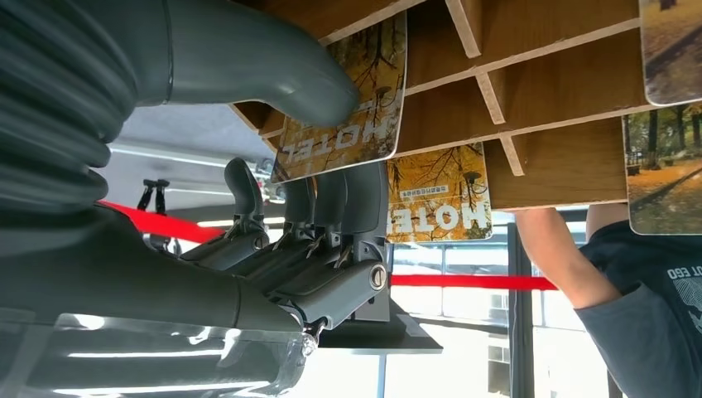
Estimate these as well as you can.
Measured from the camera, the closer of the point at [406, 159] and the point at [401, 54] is the point at [401, 54].
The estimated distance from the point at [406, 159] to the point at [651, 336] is 52.1 cm.
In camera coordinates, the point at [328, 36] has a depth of 11.3 cm.
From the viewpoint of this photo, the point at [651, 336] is 46.8 cm away.
